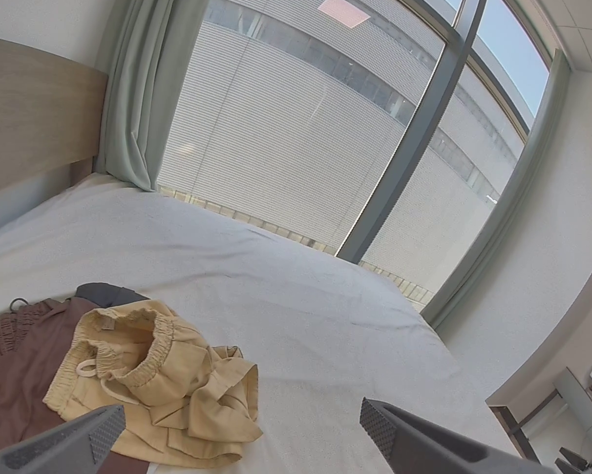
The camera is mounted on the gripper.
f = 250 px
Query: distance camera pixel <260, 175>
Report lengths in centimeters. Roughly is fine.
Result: 143 cm
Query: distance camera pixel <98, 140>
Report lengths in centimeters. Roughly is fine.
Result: 94 cm
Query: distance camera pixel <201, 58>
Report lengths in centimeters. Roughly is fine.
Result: 109 cm
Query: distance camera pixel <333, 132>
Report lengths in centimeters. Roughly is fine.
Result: 148 cm
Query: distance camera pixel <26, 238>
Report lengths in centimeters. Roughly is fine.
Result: 41 cm
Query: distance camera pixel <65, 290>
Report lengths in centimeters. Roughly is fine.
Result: 37 cm
